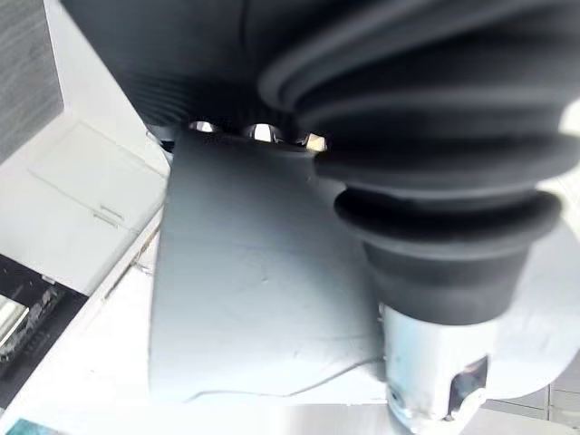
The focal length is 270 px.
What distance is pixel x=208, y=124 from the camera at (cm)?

8.5cm.

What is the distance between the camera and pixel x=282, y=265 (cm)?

7.5cm.

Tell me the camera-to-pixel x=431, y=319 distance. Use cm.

6.0cm.

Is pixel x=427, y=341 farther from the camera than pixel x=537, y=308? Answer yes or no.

No.

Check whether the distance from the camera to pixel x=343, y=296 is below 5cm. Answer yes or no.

No.

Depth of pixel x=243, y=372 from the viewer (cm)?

7.2cm.

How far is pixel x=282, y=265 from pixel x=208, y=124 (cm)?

4.9cm.

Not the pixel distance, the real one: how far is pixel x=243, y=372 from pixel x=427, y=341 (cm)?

4.6cm.

